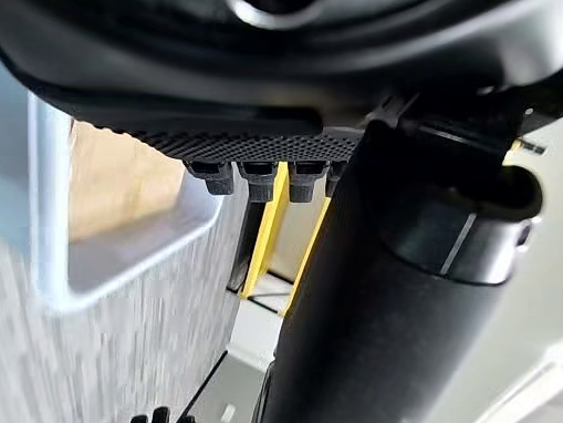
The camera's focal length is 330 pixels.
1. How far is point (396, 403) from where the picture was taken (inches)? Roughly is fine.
3 in
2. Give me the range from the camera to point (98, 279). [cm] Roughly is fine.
43 cm
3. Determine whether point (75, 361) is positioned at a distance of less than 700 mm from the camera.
No
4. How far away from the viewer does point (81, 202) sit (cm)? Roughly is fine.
47 cm
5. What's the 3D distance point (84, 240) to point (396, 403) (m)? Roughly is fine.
0.51 m
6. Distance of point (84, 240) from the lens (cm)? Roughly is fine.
48 cm
